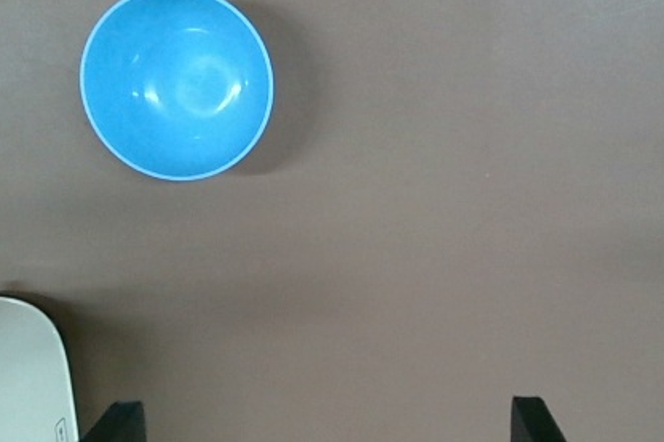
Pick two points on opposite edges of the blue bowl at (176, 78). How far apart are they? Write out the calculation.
True span ≈ 13.3 cm
Edges: (80, 82), (272, 82)
Apparent span = 272 − 80 = 192 px
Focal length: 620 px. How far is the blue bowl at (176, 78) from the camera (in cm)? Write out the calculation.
Distance from the camera = focal length × true span ÷ apparent span = 620 × 13.3 ÷ 192 = 42.9 cm
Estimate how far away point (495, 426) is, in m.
0.528
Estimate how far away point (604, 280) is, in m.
0.504
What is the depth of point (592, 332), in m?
0.512
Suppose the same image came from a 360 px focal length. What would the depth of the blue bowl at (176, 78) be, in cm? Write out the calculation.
Distance from the camera = focal length × true span ÷ apparent span = 360 × 13.3 ÷ 192 = 24.9 cm
